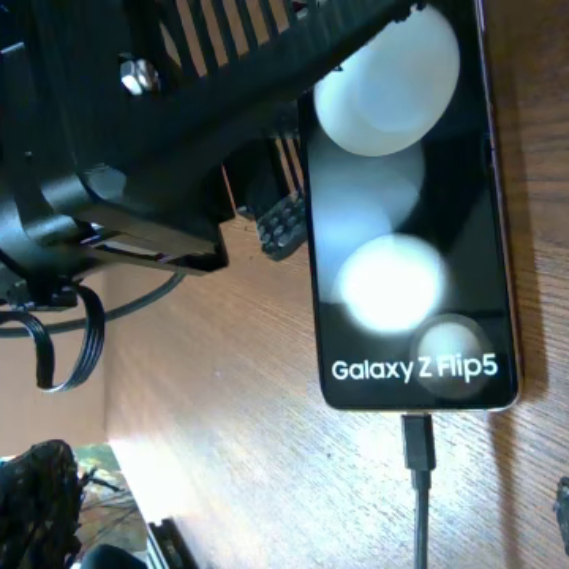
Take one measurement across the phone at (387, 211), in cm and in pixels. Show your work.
True size ≈ 6.8 cm
Endpoints: (308, 218), (502, 203)
Size in pixels = √((502 - 308)² + (218 - 203)²) = 195 px
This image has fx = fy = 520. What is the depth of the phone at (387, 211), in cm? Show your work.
Depth = focal length × true size / size in pixels = 520 × 6.8 / 195 = 18.1 cm
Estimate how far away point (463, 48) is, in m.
0.165
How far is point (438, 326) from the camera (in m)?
0.167
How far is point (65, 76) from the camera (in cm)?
10.4
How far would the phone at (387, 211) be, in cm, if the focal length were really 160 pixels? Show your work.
Depth = focal length × true size / size in pixels = 160 × 6.8 / 195 = 5.6 cm
